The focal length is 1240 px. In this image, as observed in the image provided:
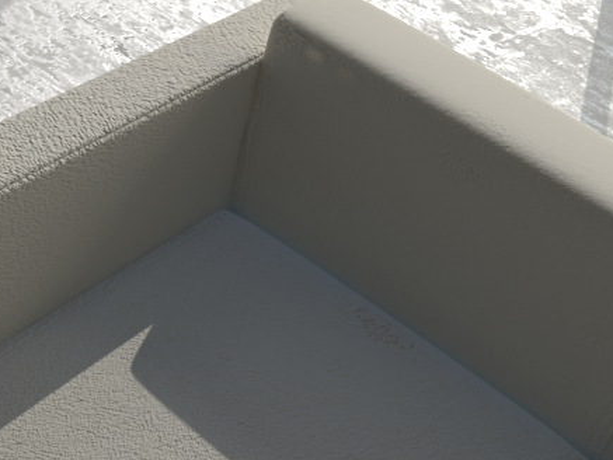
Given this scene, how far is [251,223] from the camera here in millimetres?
1611

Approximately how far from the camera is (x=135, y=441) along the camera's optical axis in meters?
1.28

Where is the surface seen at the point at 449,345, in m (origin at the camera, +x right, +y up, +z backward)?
(0.17, -0.14, -1.50)

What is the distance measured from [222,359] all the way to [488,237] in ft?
1.07

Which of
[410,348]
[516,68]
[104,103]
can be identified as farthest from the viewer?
[516,68]

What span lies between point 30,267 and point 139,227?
0.19 metres

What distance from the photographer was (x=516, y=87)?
4.75 feet

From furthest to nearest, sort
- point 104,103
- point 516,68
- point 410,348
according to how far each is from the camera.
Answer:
point 516,68 → point 410,348 → point 104,103

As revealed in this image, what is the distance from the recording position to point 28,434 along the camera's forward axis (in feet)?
4.12

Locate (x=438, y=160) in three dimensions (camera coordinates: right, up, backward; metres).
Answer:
(0.14, 0.08, -1.39)

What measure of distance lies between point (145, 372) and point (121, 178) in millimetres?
217

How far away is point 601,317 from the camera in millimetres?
1346

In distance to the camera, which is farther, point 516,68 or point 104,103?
point 516,68

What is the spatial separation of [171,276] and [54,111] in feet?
0.88

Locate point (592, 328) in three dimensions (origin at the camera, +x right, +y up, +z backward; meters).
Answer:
(0.31, -0.11, -1.36)

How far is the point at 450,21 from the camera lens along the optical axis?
290cm

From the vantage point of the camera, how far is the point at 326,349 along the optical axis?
144 centimetres

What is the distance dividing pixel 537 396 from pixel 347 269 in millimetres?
277

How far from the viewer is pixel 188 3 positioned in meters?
2.70

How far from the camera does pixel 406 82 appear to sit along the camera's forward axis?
1.40 meters

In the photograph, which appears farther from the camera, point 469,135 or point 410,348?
point 410,348

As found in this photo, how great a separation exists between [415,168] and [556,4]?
1.80 metres

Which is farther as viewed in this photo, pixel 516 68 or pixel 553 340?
pixel 516 68
